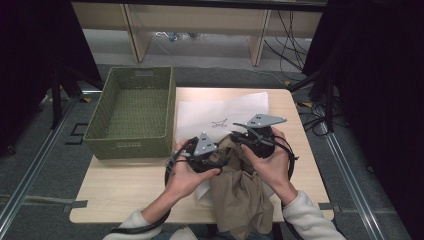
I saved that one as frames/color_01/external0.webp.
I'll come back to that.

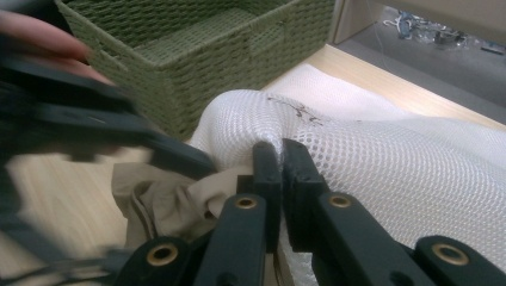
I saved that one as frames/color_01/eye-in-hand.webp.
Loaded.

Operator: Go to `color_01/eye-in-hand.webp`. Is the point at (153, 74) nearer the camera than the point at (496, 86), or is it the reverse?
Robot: The point at (153, 74)
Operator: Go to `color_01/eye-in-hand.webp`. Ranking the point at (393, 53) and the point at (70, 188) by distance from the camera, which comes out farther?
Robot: The point at (393, 53)
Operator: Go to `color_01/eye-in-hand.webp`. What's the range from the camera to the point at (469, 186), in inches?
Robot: Approx. 5.5 inches
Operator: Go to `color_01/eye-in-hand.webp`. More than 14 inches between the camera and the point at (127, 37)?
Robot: Yes
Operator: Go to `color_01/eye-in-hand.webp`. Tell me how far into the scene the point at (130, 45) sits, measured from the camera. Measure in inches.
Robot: Approx. 18.7 inches
